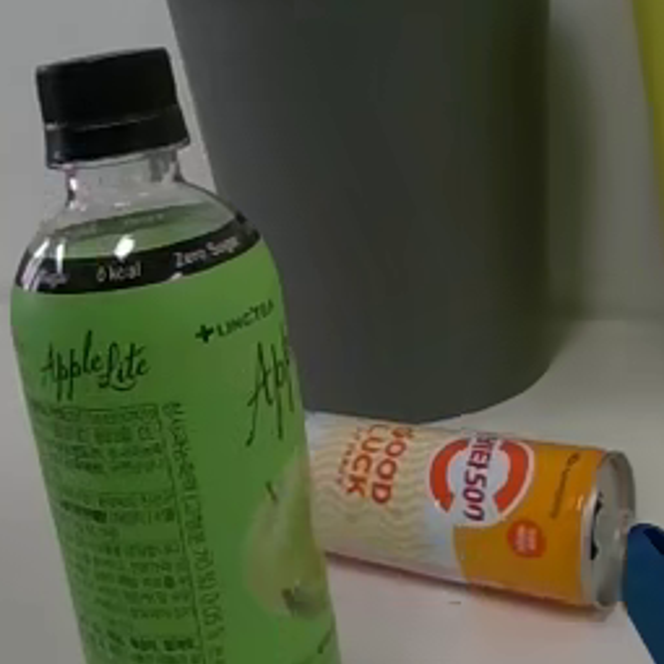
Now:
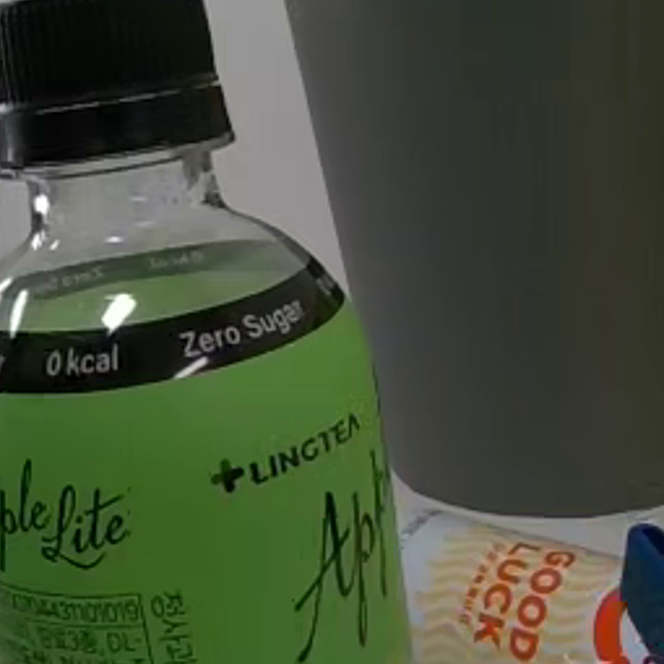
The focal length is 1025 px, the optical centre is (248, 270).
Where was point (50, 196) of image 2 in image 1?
[79, 179]
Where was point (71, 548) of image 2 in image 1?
[116, 380]
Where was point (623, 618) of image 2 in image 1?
[449, 465]
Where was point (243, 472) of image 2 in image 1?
[213, 331]
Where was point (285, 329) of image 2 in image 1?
[230, 250]
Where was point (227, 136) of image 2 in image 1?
[186, 140]
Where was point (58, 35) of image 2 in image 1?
[92, 84]
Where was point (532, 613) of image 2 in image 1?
[386, 470]
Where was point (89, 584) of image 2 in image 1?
[127, 400]
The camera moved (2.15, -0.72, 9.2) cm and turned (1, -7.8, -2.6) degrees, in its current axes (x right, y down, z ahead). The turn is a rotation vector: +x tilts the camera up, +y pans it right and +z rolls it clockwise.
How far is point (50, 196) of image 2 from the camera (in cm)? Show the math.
Same point in image 1: (79, 179)
Lens distortion: small
With the camera's turn undone = (79, 179) rotated by (-1, 7.8, 2.6) degrees = (224, 194)
Disparity in x = 224 - 50 = 174 px
Pixels from centre = 224 - 248 = -24 px
Depth = (focal length * move right - pixels from centre * move ahead) / disparity = (1025 * 2.15 - (-24) * 9.2) / 174 = (2203.75 - (-220.8)) / 174 = 2424.55 / 174 = 13.9 cm
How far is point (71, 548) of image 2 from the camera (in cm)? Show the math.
Same point in image 1: (116, 380)
Lens distortion: small
With the camera's turn undone = (116, 380) rotated by (-1, 7.8, 2.6) degrees = (251, 394)
Disparity in x = 251 - 71 = 180 px
Pixels from centre = 251 - 248 = 3 px
Depth = (focal length * move right - pixels from centre * move ahead) / disparity = (1025 * 2.15 - 3 * 9.2) / 180 = (2203.75 - 27.6) / 180 = 2176.15 / 180 = 12.1 cm
